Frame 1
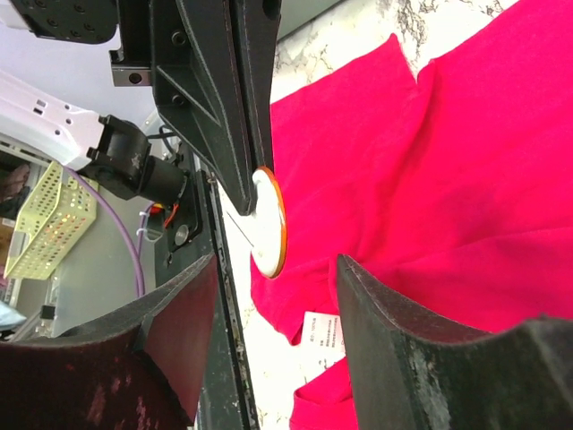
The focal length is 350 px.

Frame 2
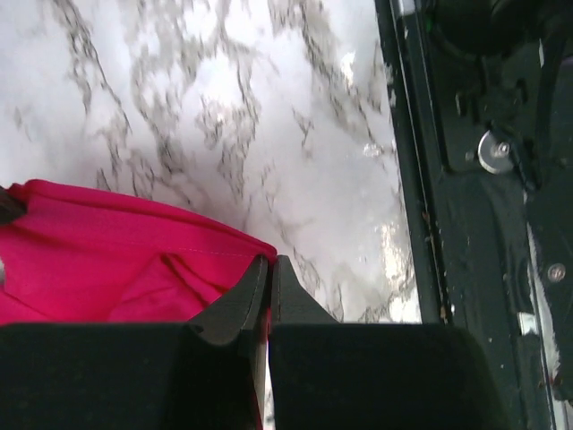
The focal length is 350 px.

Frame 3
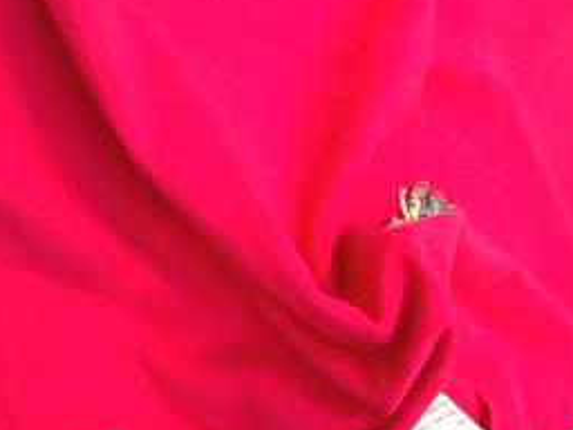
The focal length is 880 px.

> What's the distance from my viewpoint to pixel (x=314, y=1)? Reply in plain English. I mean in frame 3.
The camera is 30.5 cm from pixel (x=314, y=1).
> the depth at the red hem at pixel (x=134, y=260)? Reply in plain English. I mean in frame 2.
That's 21.0 cm.
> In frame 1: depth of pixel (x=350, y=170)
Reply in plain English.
I'd estimate 33.2 cm.
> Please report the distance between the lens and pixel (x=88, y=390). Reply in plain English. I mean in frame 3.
About 24.0 cm.
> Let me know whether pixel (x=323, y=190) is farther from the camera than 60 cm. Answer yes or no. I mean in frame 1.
No
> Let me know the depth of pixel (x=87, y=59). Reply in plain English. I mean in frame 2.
It's about 23.8 cm away.
